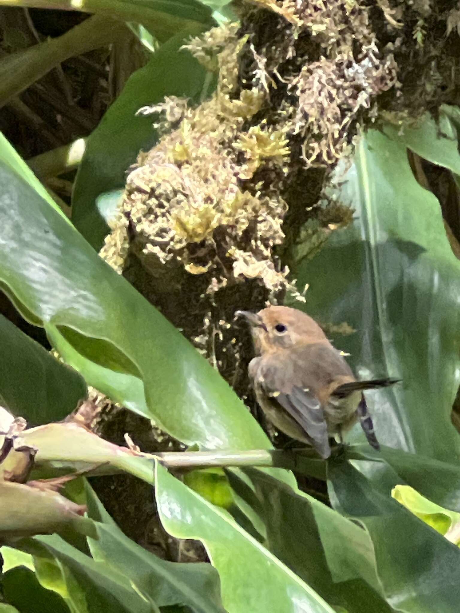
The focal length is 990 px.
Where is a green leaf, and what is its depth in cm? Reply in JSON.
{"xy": [132, 130], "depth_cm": 66.5}
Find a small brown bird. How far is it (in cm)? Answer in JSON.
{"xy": [306, 380], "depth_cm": 52.1}
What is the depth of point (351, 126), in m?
0.62
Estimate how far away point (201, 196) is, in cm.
58.0
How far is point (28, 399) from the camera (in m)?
0.50
